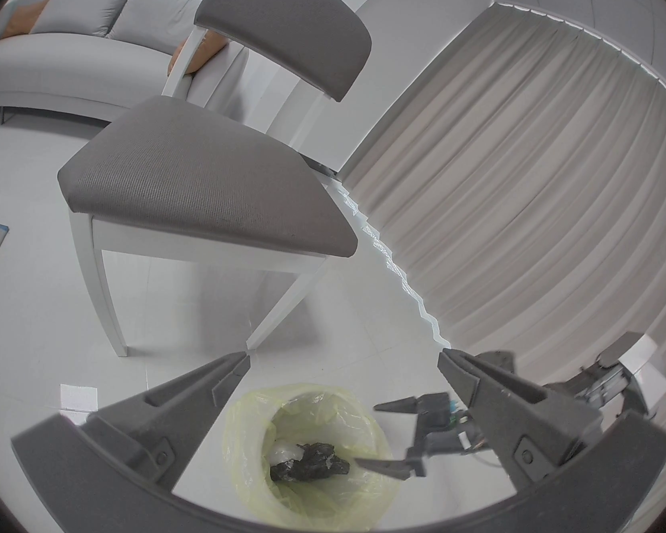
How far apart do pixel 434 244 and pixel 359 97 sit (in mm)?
1458

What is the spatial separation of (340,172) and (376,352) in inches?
73.96

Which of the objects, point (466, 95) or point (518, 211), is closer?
point (518, 211)

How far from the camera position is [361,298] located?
1.046m

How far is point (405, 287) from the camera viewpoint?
1479mm

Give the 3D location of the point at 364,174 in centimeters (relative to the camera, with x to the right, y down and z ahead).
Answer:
(30.2, -88.8, 188.0)

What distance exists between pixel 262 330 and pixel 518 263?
1.405 metres

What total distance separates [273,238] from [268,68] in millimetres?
1080

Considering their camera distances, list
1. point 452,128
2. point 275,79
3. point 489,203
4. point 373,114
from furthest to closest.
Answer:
1. point 373,114
2. point 452,128
3. point 489,203
4. point 275,79

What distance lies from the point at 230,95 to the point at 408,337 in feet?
4.823

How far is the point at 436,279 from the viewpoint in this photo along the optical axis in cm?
137.6

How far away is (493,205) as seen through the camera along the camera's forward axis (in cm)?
108.3

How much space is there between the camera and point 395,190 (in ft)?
5.230

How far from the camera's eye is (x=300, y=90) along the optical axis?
1.292m

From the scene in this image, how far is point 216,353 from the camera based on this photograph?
474mm

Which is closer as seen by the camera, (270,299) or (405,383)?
(270,299)

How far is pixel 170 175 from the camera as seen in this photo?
6.26 inches

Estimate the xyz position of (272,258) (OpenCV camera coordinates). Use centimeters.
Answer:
(-8.3, -1.1, 27.7)

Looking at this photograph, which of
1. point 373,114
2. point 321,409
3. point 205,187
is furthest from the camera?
point 373,114

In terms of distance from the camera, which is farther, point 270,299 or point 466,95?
point 466,95

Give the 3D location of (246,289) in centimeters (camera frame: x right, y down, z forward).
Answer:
(-28.8, 7.8, 66.4)

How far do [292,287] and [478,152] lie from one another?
5.227ft

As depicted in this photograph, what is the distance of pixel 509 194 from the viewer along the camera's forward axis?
99.6cm
